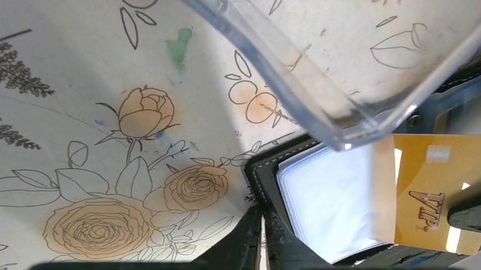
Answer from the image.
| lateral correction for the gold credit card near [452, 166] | Right. |
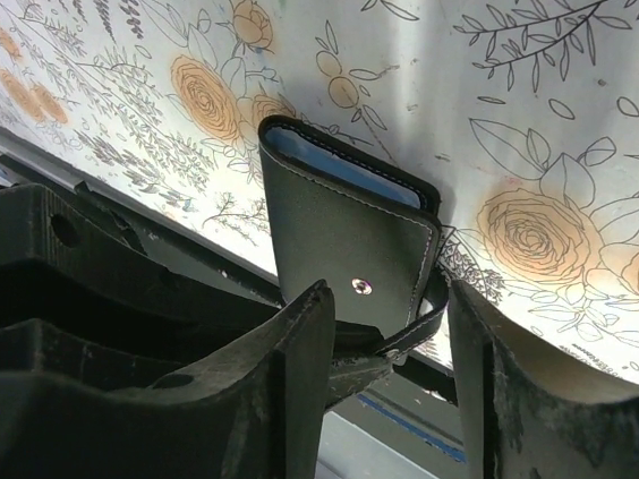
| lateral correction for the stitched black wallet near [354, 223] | Left. |
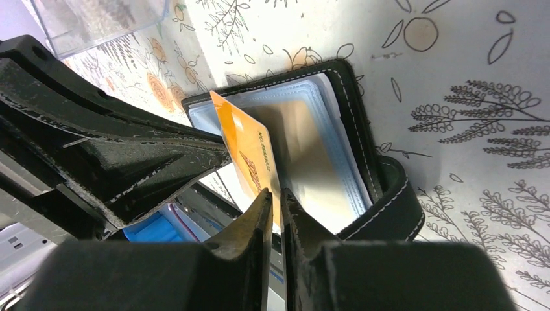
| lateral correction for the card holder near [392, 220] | Right. |
